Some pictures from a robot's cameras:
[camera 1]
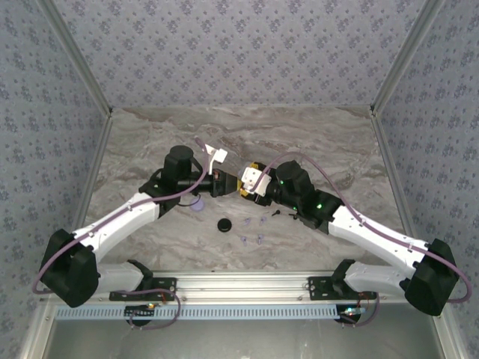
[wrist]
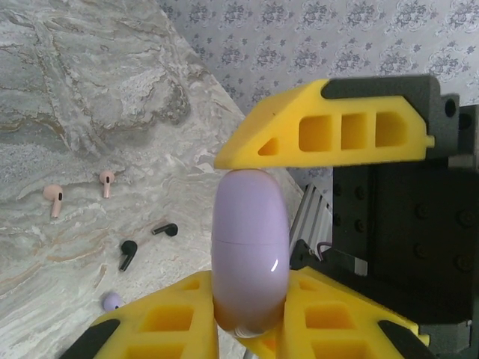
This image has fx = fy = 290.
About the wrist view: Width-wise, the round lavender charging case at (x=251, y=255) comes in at 0.8 in.
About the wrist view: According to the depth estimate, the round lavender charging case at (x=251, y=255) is 2.7 in from the camera.
